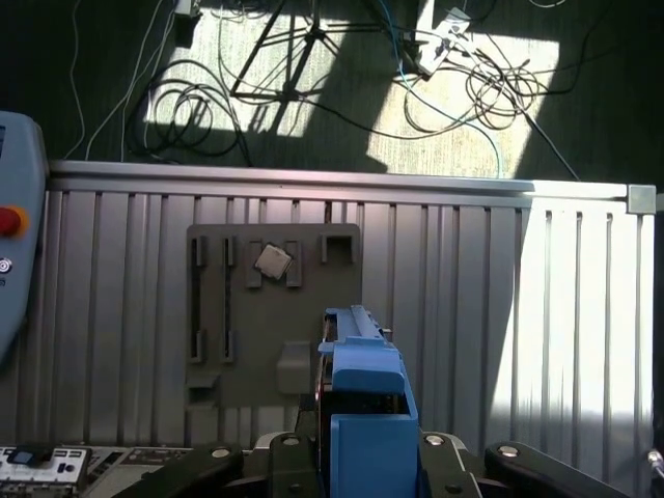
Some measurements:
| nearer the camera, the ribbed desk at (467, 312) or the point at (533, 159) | The ribbed desk at (467, 312). |
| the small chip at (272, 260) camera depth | 48.2 cm. |
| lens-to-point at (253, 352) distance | 48.9 cm. |
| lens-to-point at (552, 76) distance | 139.7 cm. |
